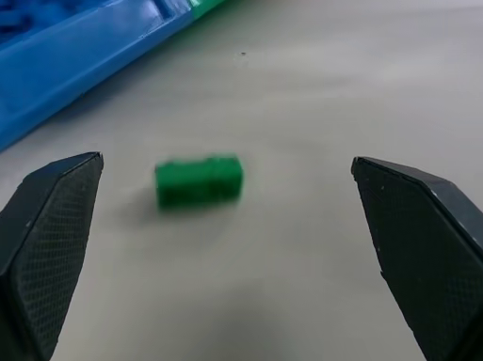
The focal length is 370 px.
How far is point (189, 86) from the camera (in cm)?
19.6
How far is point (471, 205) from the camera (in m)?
0.067
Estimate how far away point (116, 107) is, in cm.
18.2
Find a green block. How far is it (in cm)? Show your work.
Position in the image: (213, 180)
Edge pixels: (156, 185), (242, 177)
Size in the image = sqrt((242 - 156)^2 + (185 - 177)^2) = 86 px
Real size: about 3.1 cm
Depth = focal length * real size / size in the image = 370 * 3.1 / 86 = 13.3 cm
